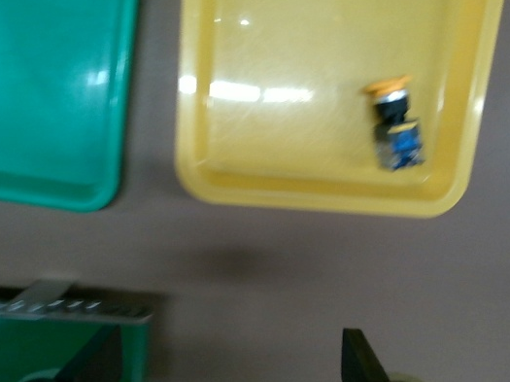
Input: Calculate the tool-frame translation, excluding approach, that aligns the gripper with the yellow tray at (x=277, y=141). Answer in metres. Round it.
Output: 0.03 metres to the right; 0.09 metres up
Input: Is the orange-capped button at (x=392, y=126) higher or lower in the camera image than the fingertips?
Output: Higher
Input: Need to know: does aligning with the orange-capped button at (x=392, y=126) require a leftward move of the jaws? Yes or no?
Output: No
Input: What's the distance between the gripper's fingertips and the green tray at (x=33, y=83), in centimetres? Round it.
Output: 29 centimetres
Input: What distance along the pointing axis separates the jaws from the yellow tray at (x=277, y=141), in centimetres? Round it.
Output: 20 centimetres
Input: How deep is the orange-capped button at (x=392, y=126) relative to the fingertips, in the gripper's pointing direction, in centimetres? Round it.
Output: 17 centimetres
